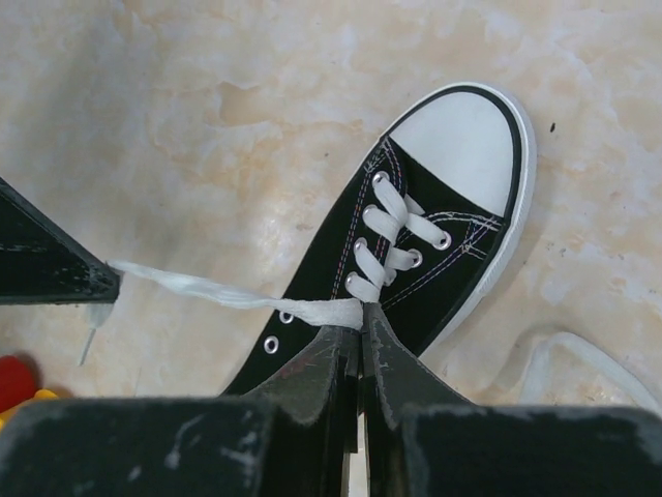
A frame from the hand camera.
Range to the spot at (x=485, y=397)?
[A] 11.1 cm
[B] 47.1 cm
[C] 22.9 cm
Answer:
[C]
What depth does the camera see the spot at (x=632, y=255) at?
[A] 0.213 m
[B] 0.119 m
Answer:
[A]
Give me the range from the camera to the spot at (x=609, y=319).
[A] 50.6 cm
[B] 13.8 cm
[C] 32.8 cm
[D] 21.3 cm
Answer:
[D]
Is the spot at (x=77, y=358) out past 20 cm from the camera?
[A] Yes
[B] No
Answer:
[A]
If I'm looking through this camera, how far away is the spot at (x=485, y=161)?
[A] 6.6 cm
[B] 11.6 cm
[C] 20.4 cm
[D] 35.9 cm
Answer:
[C]
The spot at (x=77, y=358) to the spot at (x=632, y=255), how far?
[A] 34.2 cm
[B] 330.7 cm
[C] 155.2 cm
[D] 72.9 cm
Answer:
[A]
